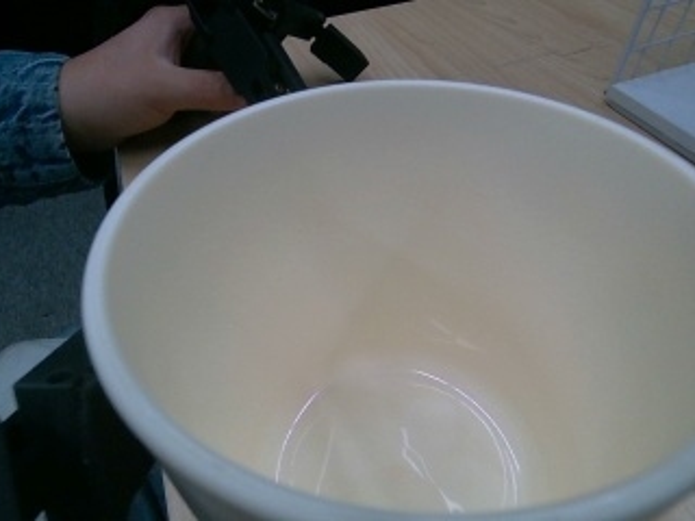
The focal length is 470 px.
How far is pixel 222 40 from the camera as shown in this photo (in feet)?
0.834

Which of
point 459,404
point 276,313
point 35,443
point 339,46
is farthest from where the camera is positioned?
point 339,46

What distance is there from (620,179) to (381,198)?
0.176ft

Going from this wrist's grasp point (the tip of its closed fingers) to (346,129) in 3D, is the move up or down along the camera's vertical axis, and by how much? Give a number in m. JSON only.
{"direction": "up", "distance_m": 0.036}

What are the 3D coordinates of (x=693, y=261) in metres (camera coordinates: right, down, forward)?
(0.058, 0.000, 0.078)

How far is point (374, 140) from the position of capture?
11.0cm

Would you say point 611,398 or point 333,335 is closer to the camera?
point 611,398

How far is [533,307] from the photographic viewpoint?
4.65 inches

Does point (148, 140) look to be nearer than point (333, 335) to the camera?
No

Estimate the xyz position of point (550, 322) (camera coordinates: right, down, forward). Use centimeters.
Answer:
(4.9, 1.5, 11.4)

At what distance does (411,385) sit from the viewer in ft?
0.481

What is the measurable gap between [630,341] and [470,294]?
1.81 inches

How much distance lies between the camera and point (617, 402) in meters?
0.092

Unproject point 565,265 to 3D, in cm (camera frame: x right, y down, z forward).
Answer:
(4.9, 0.1, 10.5)

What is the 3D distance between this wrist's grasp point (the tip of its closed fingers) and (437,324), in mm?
36

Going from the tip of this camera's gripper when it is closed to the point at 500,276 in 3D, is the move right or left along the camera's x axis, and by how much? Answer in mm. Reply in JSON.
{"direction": "right", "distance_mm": 29}

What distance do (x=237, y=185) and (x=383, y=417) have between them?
0.269 feet

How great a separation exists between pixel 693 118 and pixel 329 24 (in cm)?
24.6

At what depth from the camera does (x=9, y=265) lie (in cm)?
108.7

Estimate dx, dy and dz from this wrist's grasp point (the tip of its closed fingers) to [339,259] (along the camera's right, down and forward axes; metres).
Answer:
(-0.013, -0.007, 0.017)

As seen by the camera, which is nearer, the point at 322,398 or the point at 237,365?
the point at 237,365

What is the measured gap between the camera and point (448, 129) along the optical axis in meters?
0.107

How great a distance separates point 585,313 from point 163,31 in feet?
0.854

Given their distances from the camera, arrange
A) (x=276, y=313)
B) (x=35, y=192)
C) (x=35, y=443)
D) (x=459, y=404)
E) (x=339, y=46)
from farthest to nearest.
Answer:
1. (x=339, y=46)
2. (x=35, y=192)
3. (x=459, y=404)
4. (x=276, y=313)
5. (x=35, y=443)

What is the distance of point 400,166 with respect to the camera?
0.115 metres

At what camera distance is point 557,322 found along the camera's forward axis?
112mm

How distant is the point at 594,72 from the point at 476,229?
0.318 metres
